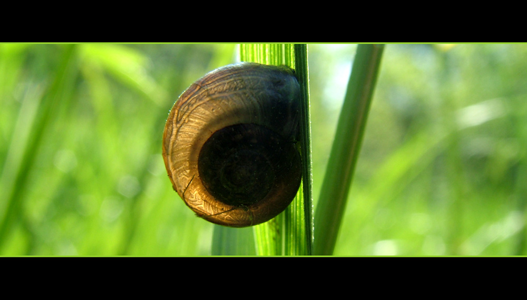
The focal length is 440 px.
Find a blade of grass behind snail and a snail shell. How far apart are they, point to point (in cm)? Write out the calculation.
Blade of grass behind snail: at (299, 211), depth ≈ 5.0 cm
Snail shell: at (235, 143), depth ≈ 5.2 cm
Difference across the image ≈ 1.1 cm
Depth difference = 5.2 − 5.0 = 0.2 cm
Straight-line distance = √(difference across the image² + depth difference²) = √(1.1² + 0.2²) = 1.1 cm
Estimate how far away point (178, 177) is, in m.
0.055
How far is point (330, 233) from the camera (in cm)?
4.6
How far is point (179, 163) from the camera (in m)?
0.054
